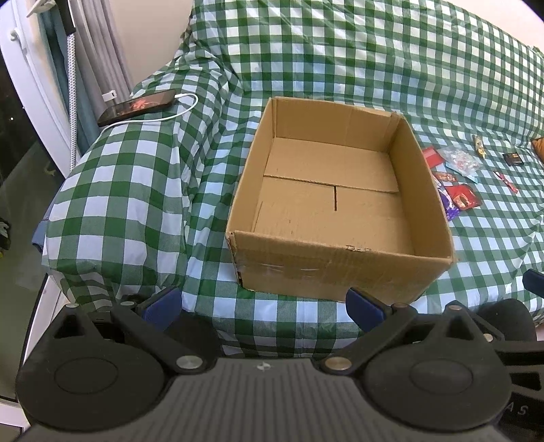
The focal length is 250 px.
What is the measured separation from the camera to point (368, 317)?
0.357ft

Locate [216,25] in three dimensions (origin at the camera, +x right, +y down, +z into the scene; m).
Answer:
(-0.137, -0.567, 0.537)

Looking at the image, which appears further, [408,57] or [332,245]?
[408,57]

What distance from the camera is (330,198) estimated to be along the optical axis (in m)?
0.437

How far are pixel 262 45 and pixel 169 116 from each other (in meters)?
0.390

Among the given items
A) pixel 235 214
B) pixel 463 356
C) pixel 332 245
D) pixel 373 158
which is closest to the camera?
pixel 463 356

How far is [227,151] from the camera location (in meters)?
0.560

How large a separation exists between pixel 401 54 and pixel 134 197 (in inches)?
30.47

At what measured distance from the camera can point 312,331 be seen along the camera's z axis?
0.336 m

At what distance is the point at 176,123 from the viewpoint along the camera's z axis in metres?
0.408

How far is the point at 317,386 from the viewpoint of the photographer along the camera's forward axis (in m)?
0.051

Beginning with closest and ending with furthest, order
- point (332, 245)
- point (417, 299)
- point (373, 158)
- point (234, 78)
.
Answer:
1. point (332, 245)
2. point (417, 299)
3. point (373, 158)
4. point (234, 78)

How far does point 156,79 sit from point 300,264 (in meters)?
0.548

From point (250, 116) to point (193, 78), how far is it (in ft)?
0.639

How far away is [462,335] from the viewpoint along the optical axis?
6.7cm

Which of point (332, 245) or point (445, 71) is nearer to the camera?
point (332, 245)

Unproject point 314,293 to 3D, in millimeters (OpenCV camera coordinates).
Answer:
(69, 94, 339)

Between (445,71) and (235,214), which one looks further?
(445,71)

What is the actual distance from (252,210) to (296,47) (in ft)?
1.708

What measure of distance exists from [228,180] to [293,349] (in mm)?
336

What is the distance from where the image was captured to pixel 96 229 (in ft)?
0.854

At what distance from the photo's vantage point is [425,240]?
32.4 centimetres

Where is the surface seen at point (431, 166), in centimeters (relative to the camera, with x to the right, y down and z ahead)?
(41.3, -14.9, 51.7)
